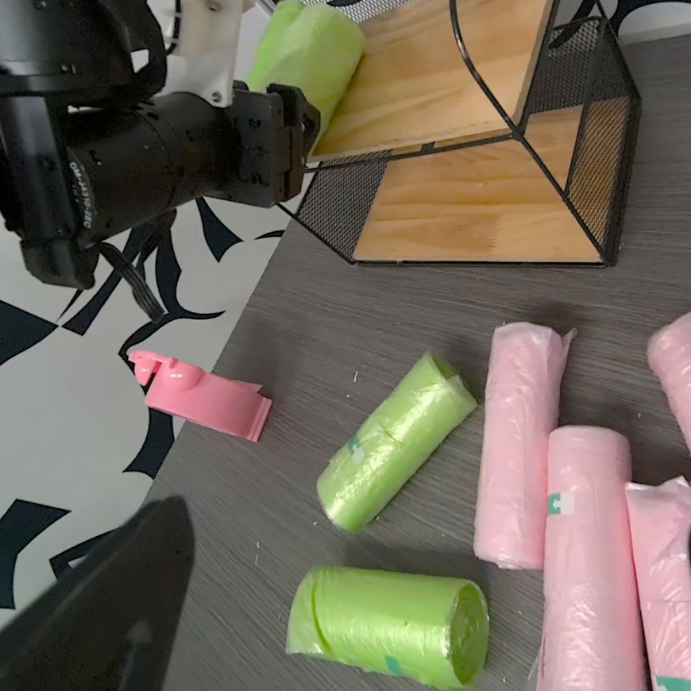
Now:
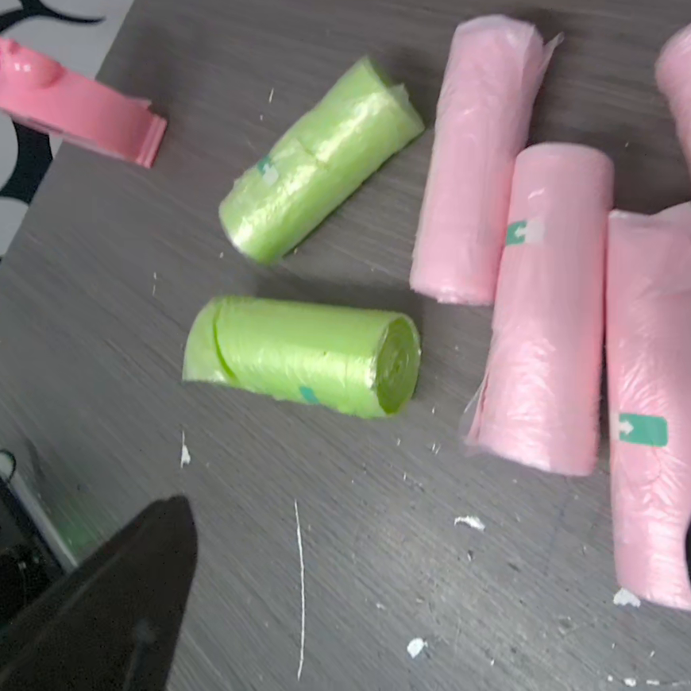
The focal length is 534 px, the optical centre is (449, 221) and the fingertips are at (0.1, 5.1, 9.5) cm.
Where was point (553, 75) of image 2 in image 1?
[573, 359]
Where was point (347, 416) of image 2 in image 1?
[426, 687]
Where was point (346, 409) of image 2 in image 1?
[425, 680]
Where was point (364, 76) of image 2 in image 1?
[427, 369]
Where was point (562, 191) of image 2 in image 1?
[587, 468]
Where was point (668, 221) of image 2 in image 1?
[670, 492]
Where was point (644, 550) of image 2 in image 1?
out of view
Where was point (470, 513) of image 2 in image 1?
out of view
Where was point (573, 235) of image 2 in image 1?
[599, 507]
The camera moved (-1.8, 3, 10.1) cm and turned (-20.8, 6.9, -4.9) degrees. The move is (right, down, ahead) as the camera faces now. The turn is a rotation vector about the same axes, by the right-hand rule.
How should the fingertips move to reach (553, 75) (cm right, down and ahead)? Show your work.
Same point in image 1: (573, 359)
Lens distortion: small, but non-square pixels can throw off triangulation
Depth by eye ≈ 31.2 cm
Right of the camera ≈ 6.1 cm
Down from the camera ≈ -7.9 cm
Offset = (right, down, depth) − fingertips = (6.1, -7.9, 31.2) − (0.1, 5.1, 9.5) = (6.0, -13.0, 21.7) cm
If I closed now, would that point be between the fingertips? no
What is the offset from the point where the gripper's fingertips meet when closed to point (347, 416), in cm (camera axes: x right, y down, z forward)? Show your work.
Same point in image 1: (426, 687)
Lens distortion: small
Without the rotation = (426, 687) rotated by (20.8, -6.9, 4.9) degrees = (346, 417)
Shift in x = 346 − 347 = -1 px, too small to triangulate
Depth by eye ≈ 31.0 cm
Right of the camera ≈ -5.9 cm
Down from the camera ≈ 10.6 cm
Offset = (right, down, depth) − fingertips = (-5.9, 10.6, 31.0) − (0.1, 5.1, 9.5) = (-6.0, 5.5, 21.5) cm
If I closed now, would that point be between the fingertips? no
